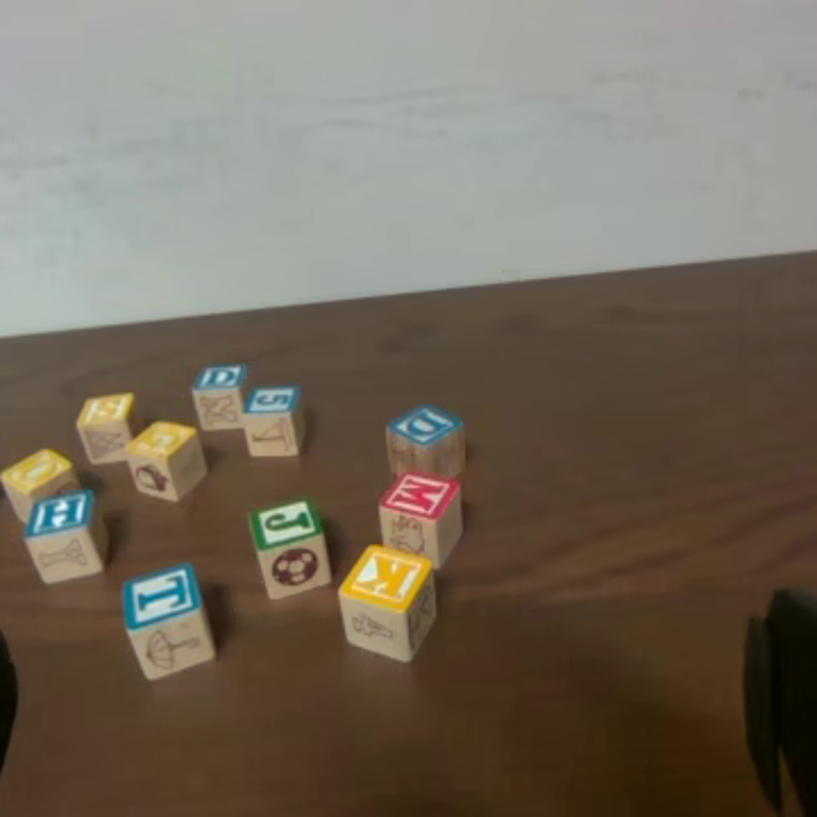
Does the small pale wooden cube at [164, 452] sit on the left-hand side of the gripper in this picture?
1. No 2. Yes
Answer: 2. Yes
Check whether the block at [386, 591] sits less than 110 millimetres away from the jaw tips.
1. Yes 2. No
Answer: 2. No
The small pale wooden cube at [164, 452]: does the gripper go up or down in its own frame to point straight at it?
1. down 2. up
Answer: 1. down
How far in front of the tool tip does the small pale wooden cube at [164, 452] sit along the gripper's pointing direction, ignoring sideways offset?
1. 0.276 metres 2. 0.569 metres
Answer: 1. 0.276 metres
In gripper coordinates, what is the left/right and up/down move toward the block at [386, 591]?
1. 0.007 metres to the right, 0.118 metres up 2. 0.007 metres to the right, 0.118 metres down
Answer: 2. 0.007 metres to the right, 0.118 metres down
